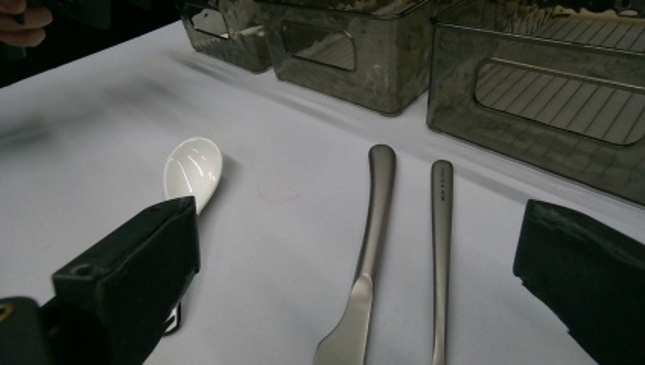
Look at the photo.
In this photo, of point (402, 324) and point (288, 17), the more distant one is point (288, 17).
In this photo, of point (350, 25) and point (260, 276), the more distant one is point (350, 25).
The estimated depth of point (470, 47) from the camera is 18.5 cm.
The camera sees point (207, 315) at a depth of 16.5 cm.
Seen from the camera, point (425, 262) lies at a depth of 16.7 cm.
The vector from point (207, 315) to point (288, 17) has a length of 23.0 cm.
